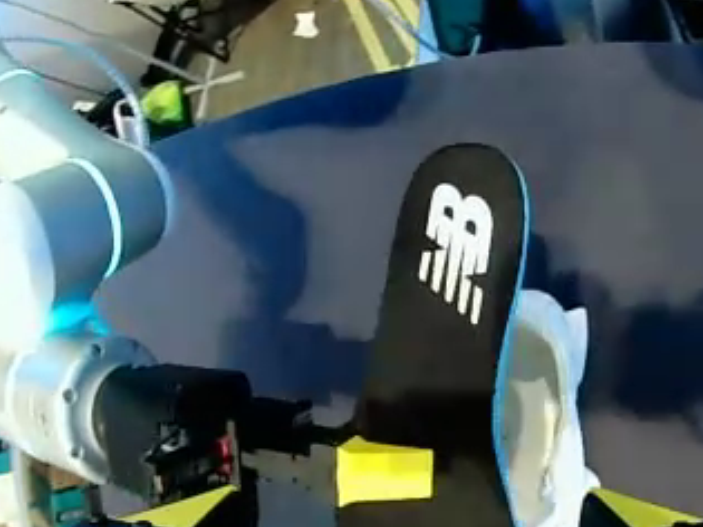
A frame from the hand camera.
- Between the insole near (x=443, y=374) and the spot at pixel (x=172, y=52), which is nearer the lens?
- The insole near (x=443, y=374)
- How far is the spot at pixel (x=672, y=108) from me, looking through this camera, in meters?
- About 0.372 meters
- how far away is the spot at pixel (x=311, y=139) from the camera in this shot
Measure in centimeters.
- About 60.0 centimeters
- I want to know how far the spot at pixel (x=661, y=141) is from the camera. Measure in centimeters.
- About 37.7 centimeters
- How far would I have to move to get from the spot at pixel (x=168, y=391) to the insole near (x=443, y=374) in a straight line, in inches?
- About 5.2 inches
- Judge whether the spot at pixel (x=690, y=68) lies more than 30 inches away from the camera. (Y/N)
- N
